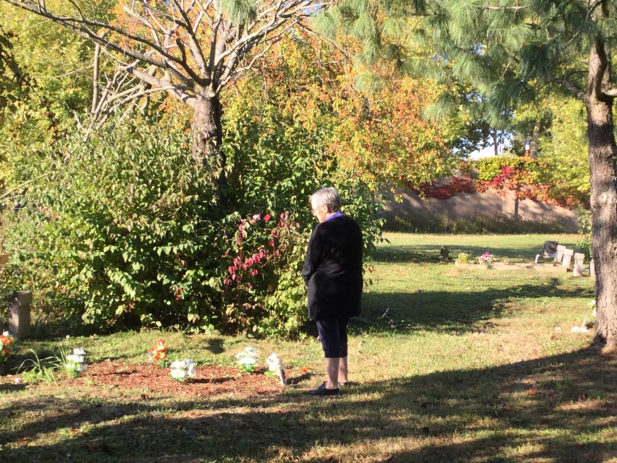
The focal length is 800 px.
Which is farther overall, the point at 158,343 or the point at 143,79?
the point at 143,79

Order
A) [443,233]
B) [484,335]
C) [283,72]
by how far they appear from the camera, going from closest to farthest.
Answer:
[484,335] → [283,72] → [443,233]

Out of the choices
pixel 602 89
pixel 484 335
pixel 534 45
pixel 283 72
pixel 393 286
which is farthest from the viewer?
pixel 393 286

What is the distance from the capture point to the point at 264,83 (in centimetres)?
1221

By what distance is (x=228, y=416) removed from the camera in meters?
6.22

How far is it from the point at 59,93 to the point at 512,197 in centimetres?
2819

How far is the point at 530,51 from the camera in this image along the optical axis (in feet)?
24.0

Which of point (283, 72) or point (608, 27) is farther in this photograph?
point (283, 72)

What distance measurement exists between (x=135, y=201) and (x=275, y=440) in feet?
14.9

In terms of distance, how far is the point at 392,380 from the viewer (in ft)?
24.9

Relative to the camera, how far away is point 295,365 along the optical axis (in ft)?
27.4

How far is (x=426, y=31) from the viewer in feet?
28.2

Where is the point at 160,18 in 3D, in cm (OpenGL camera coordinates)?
(-253, 364, -1393)

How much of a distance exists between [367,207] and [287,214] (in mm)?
1159

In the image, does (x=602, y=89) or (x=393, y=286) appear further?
(x=393, y=286)

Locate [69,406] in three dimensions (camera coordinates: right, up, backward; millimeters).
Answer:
(-1927, -1419, -6429)

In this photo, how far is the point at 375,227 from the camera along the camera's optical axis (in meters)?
10.5

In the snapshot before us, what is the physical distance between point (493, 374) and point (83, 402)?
12.9ft

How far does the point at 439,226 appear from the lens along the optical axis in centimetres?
3695

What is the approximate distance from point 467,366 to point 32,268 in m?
5.50

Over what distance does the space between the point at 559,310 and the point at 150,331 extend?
22.1 ft

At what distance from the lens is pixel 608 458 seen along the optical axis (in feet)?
17.3

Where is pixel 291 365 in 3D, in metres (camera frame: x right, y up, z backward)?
(-0.18, -1.42, -8.36)
